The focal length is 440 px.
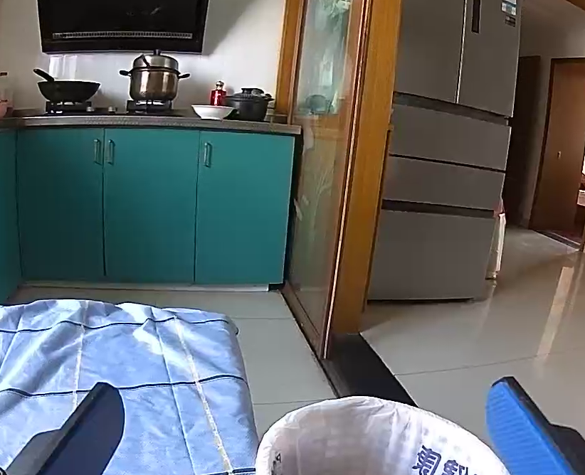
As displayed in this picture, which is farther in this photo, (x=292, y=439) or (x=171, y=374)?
(x=171, y=374)

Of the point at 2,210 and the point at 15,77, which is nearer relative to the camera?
the point at 2,210

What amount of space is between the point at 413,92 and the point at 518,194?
352.5 centimetres

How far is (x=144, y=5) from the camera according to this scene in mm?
1902

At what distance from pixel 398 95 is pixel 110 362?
1.686 meters

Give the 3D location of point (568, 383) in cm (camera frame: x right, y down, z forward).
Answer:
(112.1, 58.4, 145.5)

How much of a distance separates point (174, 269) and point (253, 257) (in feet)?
1.232

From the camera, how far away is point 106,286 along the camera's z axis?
1917 mm

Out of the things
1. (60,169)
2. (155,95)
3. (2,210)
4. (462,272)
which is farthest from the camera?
(462,272)

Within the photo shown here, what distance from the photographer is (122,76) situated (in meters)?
2.128

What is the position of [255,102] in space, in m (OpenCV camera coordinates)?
(-0.181, -0.646, 2.027)

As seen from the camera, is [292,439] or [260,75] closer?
[292,439]

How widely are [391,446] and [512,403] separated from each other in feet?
1.603

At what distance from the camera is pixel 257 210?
199.8 centimetres

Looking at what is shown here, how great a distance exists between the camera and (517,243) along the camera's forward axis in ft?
12.311

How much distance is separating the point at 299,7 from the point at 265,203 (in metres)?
1.112

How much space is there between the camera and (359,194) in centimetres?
156.8

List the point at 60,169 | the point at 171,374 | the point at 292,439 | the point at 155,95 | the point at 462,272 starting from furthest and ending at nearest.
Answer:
1. the point at 462,272
2. the point at 155,95
3. the point at 60,169
4. the point at 171,374
5. the point at 292,439

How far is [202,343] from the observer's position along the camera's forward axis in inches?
24.40

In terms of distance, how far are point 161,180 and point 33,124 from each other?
65.4 cm

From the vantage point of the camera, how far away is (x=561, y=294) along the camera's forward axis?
2.525 m

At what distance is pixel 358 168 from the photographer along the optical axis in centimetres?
153.8

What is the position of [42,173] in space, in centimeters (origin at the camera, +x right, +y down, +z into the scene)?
(-111.0, -29.4, 170.8)
